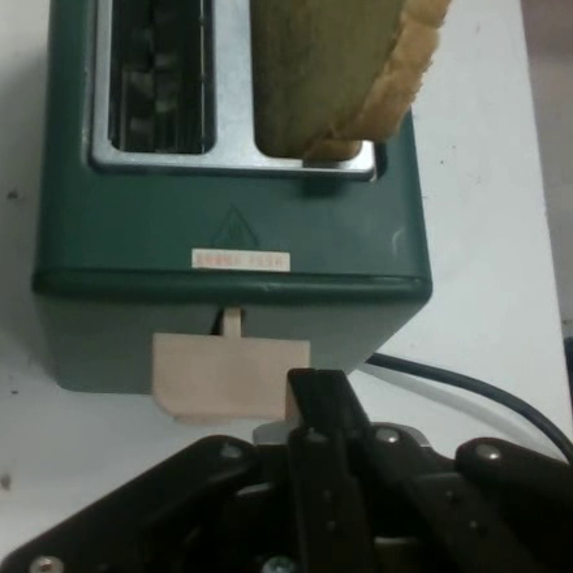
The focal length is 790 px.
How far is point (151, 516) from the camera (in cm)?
11.7
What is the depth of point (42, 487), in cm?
35.2
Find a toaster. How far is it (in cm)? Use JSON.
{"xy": [227, 220], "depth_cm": 24.6}
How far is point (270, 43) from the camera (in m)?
0.27
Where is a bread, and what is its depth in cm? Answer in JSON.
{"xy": [343, 48], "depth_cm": 23.0}
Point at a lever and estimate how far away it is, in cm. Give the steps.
Position in the image: (219, 375)
Edges: (230, 309), (231, 418)
Apparent size = √((231 − 230)² + (418 − 309)²) = 109 px
True size ≈ 3.4 cm
Distance from the camera = focal length × true size ÷ apparent size = 790 × 3.4 ÷ 109 = 24.6 cm
